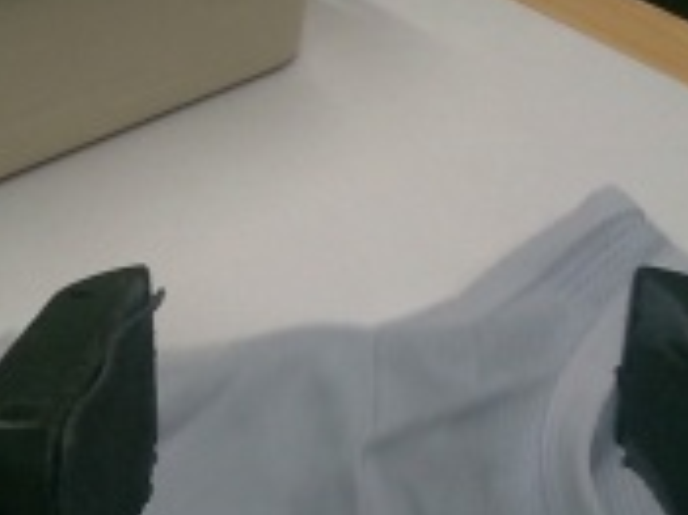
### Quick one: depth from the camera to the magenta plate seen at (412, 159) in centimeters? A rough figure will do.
No magenta plate in view

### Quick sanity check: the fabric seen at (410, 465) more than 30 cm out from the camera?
No

